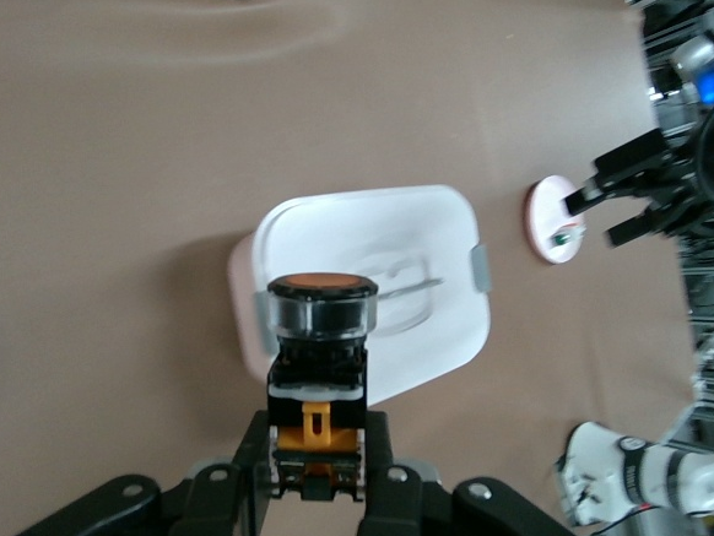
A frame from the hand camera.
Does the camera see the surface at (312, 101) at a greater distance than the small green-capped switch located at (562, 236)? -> No.
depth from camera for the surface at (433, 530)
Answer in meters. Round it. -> 0.11 m.
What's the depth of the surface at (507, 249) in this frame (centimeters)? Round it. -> 93 cm.
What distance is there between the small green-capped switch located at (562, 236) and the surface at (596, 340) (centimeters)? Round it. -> 28 cm.
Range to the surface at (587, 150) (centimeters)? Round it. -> 112 cm.
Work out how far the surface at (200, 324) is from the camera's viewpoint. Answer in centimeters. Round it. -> 57 cm.
